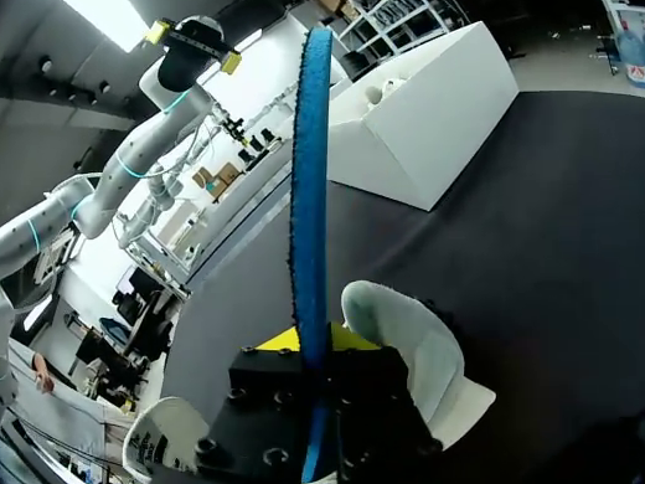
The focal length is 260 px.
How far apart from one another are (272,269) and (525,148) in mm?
474

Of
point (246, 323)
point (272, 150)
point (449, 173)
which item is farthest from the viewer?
point (272, 150)

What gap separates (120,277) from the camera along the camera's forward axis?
4066mm

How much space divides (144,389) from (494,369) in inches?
176.88

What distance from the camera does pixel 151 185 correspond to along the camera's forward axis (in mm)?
1204

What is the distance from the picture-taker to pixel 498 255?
0.193 meters

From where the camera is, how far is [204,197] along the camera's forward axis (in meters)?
4.120

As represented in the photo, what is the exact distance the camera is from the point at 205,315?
24.11 inches

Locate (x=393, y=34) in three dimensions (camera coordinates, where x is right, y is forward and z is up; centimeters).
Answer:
(109.0, 288.3, 309.7)

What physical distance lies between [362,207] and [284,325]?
22.2cm

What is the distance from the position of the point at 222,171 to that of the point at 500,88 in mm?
4333

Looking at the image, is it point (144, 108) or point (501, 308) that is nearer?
point (501, 308)

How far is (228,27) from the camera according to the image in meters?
3.220

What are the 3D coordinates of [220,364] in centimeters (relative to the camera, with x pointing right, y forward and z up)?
(-17.7, 39.4, -21.5)

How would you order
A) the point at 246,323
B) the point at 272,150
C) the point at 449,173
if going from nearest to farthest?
the point at 449,173 < the point at 246,323 < the point at 272,150

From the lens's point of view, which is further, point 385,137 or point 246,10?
point 246,10

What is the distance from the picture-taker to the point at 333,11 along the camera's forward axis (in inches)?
129.76

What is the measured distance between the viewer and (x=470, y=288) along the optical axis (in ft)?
0.640

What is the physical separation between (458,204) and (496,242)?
0.268ft

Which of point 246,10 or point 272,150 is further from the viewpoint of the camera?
point 246,10

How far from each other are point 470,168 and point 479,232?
0.114 meters

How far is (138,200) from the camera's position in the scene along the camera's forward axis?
367.5 centimetres

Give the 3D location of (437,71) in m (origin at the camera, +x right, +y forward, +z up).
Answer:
(0.135, 0.234, 0.196)
